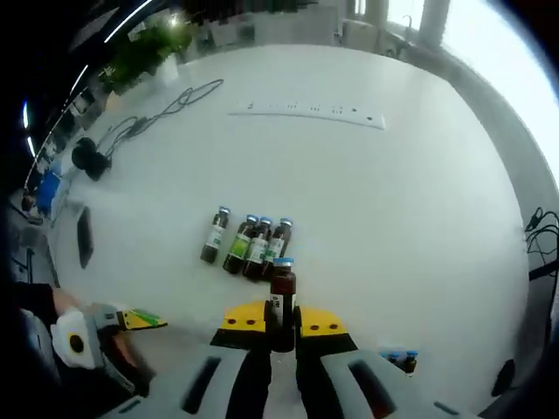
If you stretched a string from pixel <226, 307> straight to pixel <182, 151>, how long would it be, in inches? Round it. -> Approx. 11 in
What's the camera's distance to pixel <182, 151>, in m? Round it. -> Approx. 0.28 m
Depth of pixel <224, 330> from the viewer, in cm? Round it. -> Approx. 7 cm
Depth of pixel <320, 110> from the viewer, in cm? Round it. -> Approx. 30 cm
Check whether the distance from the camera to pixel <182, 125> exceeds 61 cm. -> No
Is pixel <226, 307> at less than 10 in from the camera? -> Yes
